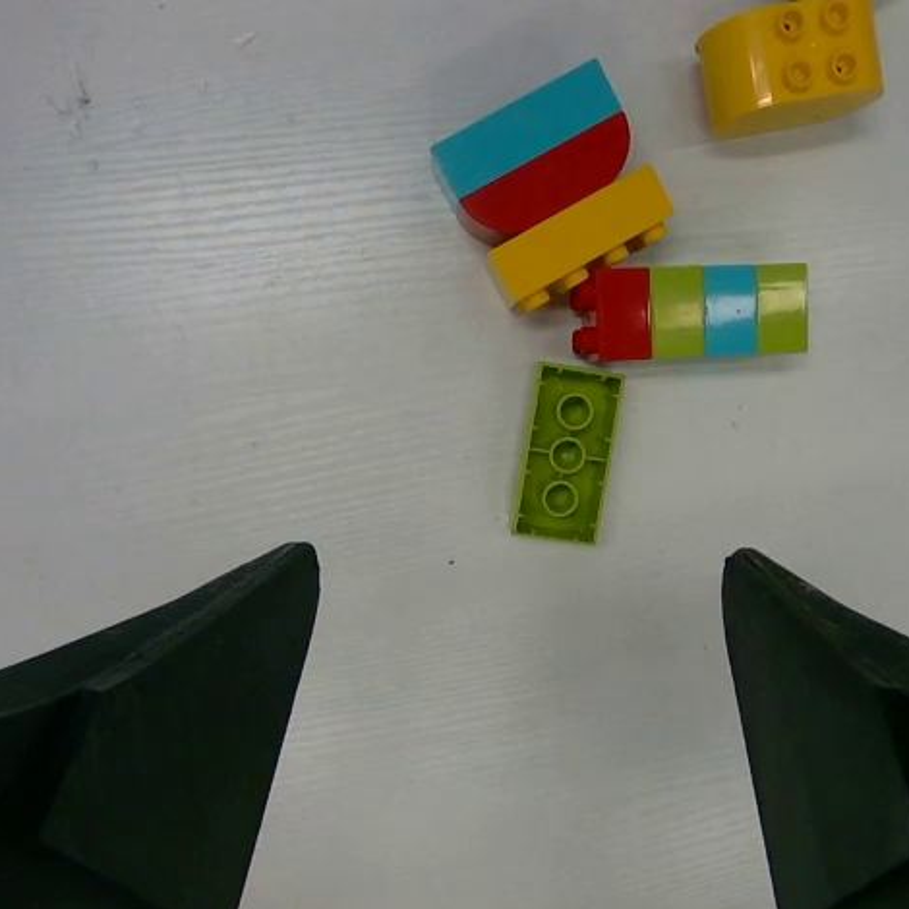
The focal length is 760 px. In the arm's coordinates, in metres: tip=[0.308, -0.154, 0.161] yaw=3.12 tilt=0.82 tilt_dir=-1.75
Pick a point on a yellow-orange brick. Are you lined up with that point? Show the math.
Yellow-orange brick: at (583, 236)
Spot straight below the gripper: (469, 491)
Offset right in the picture ≈ 0.035 m
Offset up in the picture ≈ 0.088 m
Picture right, in the arm's axes = (cos(yaw), sin(yaw)) = (cos(3.12), sin(3.12)) = (-1.000, 0.022)
Picture up, in the arm's axes = (-sin(yaw), cos(yaw)) = (-0.022, -1.000)
Move = offset right * picture right + offset up * picture up = 0.035 * (-1.000, 0.022) + 0.088 * (-0.022, -1.000) = (-0.037, -0.087) m
Goal = tip + move = (0.308, -0.154) + (-0.037, -0.087) = (0.271, -0.241) m
Length of the move = sqrt((-0.037)^2 + (-0.087)^2) = 0.095 m
Lined up (within 0.02 m)? 0.095 >= 0.02, so no
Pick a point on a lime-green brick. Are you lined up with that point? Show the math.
Lime-green brick: at (569, 449)
Spot straight below the gripper: (469, 491)
Offset right in the picture ≈ 0.036 m
Offset up in the picture ≈ 0.016 m
Picture right, in the arm's axes = (cos(yaw), sin(yaw)) = (cos(3.12), sin(3.12)) = (-1.000, 0.022)
Picture up, in the arm's axes = (-sin(yaw), cos(yaw)) = (-0.022, -1.000)
Move = offset right * picture right + offset up * picture up = 0.036 * (-1.000, 0.022) + 0.016 * (-0.022, -1.000) = (-0.036, -0.015) m
Goal = tip + move = (0.308, -0.154) + (-0.036, -0.015) = (0.272, -0.169) m
Length of the move = sqrt((-0.036)^2 + (-0.015)^2) = 0.039 m
Lined up (within 0.02 m)? 0.039 >= 0.02, so no
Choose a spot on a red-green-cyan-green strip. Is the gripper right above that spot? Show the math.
Red-green-cyan-green strip: at (695, 314)
Spot straight below the gripper: (469, 491)
Offset right in the picture ≈ 0.075 m
Offset up in the picture ≈ 0.064 m
Picture right, in the arm's axes = (cos(yaw), sin(yaw)) = (cos(3.12), sin(3.12)) = (-1.000, 0.022)
Picture up, in the arm's axes = (-sin(yaw), cos(yaw)) = (-0.022, -1.000)
Move = offset right * picture right + offset up * picture up = 0.075 * (-1.000, 0.022) + 0.064 * (-0.022, -1.000) = (-0.076, -0.062) m
Goal = tip + move = (0.308, -0.154) + (-0.076, -0.062) = (0.232, -0.216) m
Length of the move = sqrt((-0.076)^2 + (-0.062)^2) = 0.098 m
Lined up (within 0.02 m)? 0.098 >= 0.02, so no
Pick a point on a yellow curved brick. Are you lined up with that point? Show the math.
Yellow curved brick: at (790, 62)
Spot straight below the gripper: (469, 491)
Offset right in the picture ≈ 0.102 m
Offset up in the picture ≈ 0.144 m
Picture right, in the arm's axes = (cos(yaw), sin(yaw)) = (cos(3.12), sin(3.12)) = (-1.000, 0.022)
Picture up, in the arm's axes = (-sin(yaw), cos(yaw)) = (-0.022, -1.000)
Move = offset right * picture right + offset up * picture up = 0.102 * (-1.000, 0.022) + 0.144 * (-0.022, -1.000) = (-0.105, -0.142) m
Goal = tip + move = (0.308, -0.154) + (-0.105, -0.142) = (0.203, -0.296) m
Length of the move = sqrt((-0.105)^2 + (-0.142)^2) = 0.177 m
Lined up (within 0.02 m)? 0.177 >= 0.02, so no
